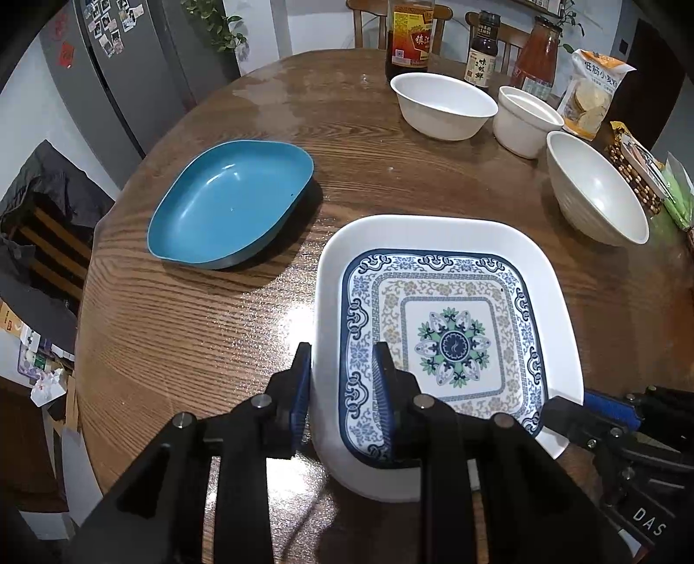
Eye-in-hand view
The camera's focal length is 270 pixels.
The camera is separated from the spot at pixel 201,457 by 2.3 in.
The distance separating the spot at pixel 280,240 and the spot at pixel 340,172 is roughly 3.2 in.
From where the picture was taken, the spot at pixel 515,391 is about 4.7 in away.
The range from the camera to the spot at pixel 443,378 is 4.9 in.
